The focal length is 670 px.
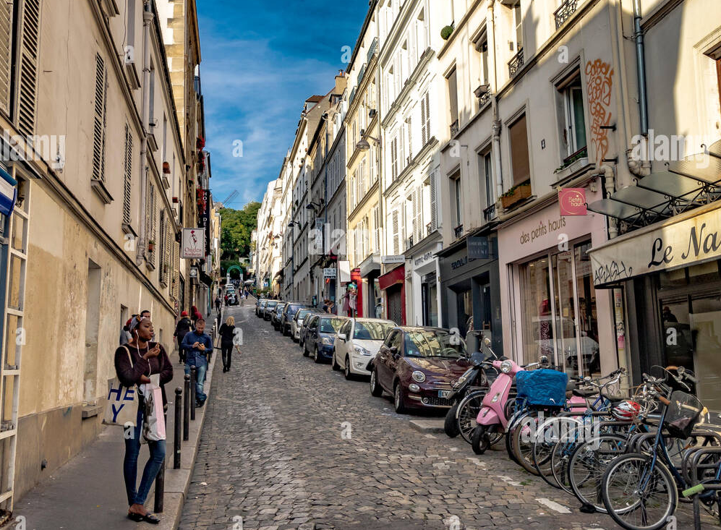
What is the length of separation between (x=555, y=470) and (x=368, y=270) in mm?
24408

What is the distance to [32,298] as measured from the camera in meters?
6.25

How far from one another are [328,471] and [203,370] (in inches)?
270

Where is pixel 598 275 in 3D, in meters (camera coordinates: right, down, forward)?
(3.83, 0.18, 10.88)

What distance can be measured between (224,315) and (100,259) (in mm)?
37686

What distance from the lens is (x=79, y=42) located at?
868cm

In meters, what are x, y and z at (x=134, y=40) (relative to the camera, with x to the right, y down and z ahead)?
(-4.70, -4.67, 13.92)

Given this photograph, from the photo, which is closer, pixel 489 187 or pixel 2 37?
pixel 2 37

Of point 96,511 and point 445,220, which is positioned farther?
point 445,220

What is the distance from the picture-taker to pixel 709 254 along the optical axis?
8014mm

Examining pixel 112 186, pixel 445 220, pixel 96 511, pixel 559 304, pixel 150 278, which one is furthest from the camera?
pixel 445 220

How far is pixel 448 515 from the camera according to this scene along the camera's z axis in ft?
19.1

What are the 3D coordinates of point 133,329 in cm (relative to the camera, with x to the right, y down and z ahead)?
(-200, 57, 587)

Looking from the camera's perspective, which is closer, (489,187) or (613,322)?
(613,322)

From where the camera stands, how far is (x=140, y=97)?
49.4ft

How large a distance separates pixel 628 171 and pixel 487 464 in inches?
229

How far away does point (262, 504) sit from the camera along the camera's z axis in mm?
6182

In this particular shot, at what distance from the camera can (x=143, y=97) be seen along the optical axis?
15.5m

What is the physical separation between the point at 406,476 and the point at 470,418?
259 cm

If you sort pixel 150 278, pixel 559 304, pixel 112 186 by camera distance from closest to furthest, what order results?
pixel 112 186, pixel 559 304, pixel 150 278

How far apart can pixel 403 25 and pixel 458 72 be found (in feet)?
24.3

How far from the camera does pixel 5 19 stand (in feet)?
19.6

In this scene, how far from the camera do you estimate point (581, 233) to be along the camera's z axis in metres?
12.7
